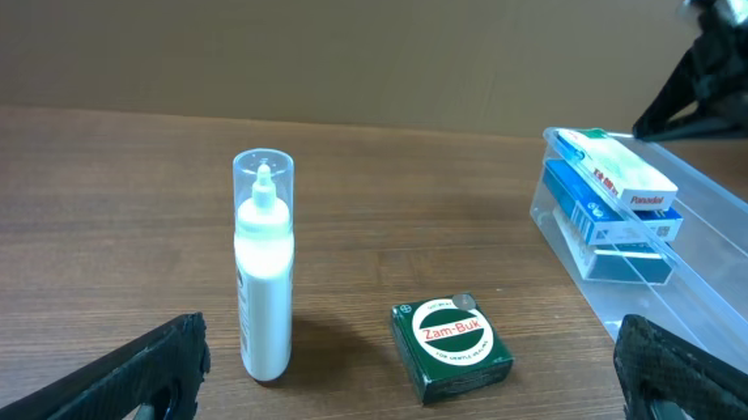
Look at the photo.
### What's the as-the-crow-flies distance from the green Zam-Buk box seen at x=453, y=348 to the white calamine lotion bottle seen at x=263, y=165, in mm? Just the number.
166

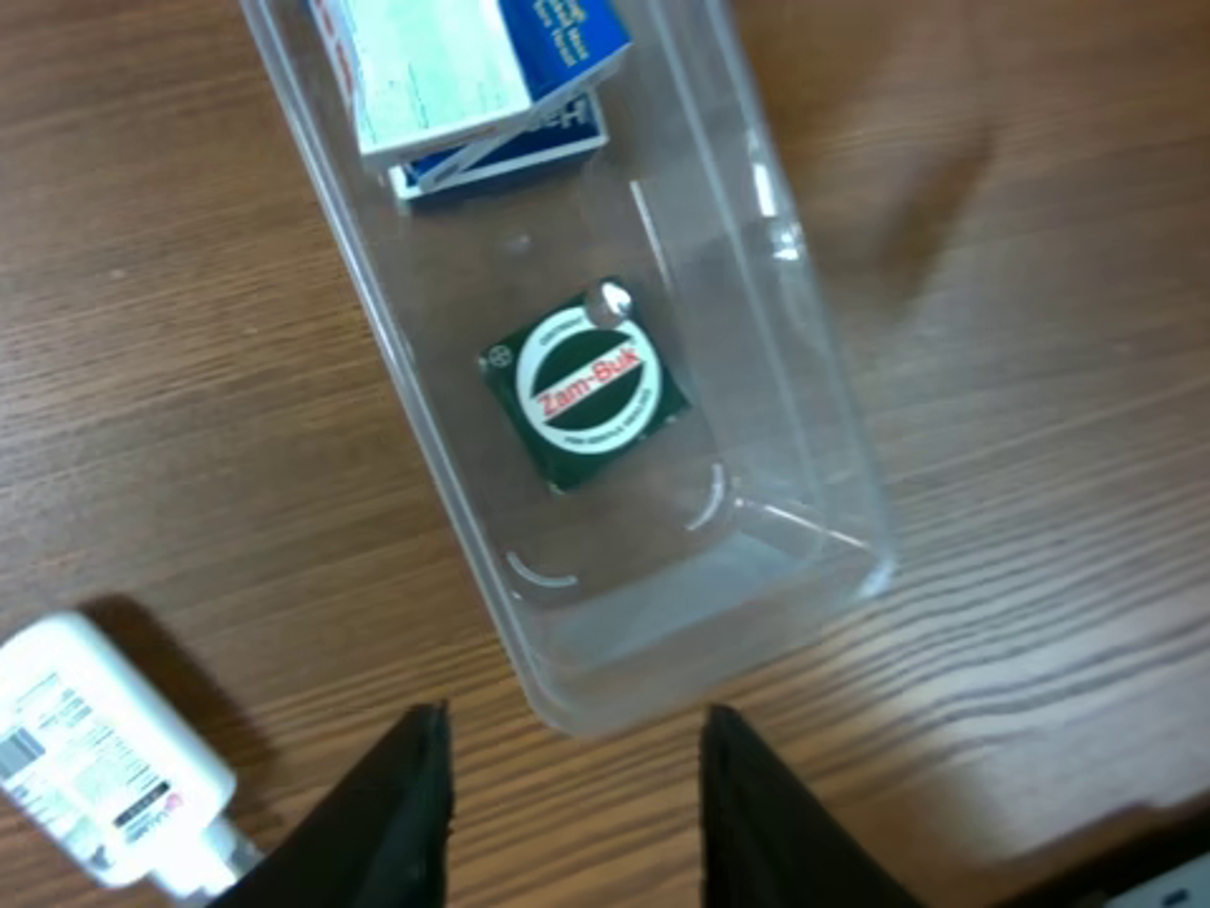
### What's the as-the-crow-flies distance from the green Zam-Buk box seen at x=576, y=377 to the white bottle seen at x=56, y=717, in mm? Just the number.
216

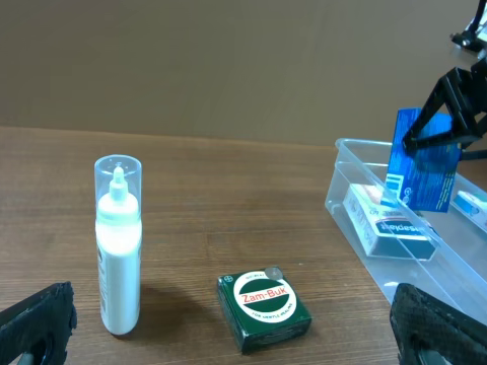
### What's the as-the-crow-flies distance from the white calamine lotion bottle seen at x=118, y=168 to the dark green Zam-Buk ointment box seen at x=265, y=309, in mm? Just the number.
166

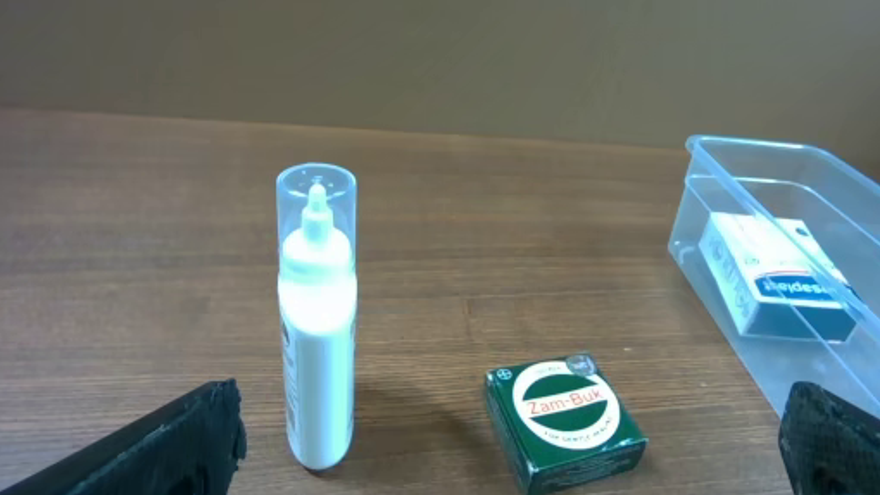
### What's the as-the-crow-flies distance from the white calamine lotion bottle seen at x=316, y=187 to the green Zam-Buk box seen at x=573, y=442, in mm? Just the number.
168

